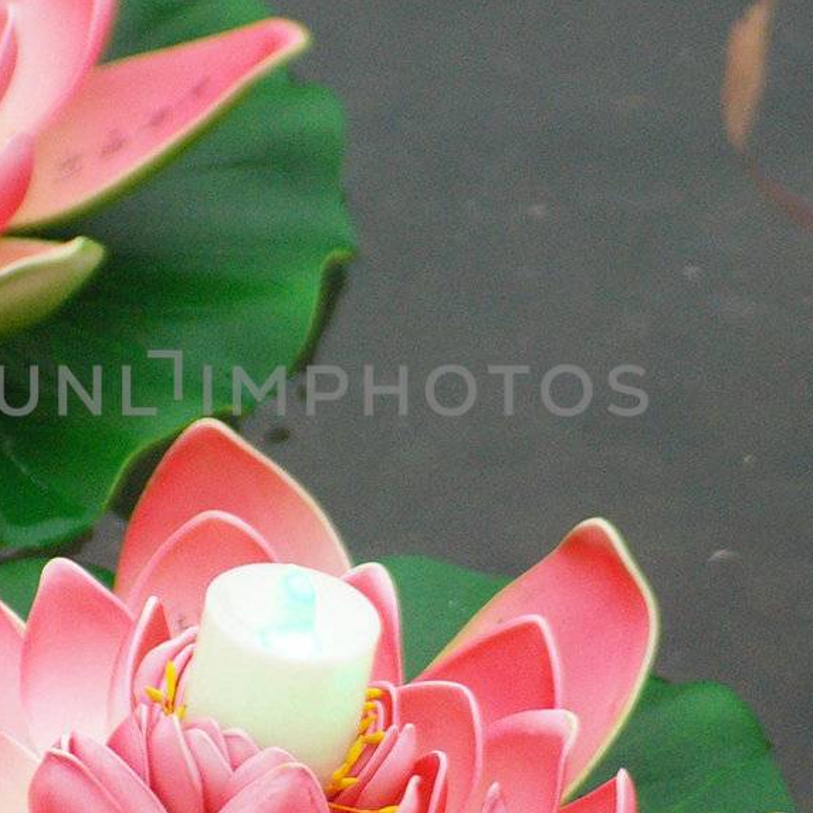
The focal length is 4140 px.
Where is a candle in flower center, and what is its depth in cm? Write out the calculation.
Pixel: (284, 661)
Edge pixels: (234, 571), (341, 761)
Apparent size = √((341 - 234)² + (761 - 571)²) = 218 px
True size ≈ 3.8 cm
Depth = focal length · true size / apparent size = 4140 · 3.8 / 218 = 72.2 cm
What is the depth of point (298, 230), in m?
0.900
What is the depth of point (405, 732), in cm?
71.8
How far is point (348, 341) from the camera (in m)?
0.905
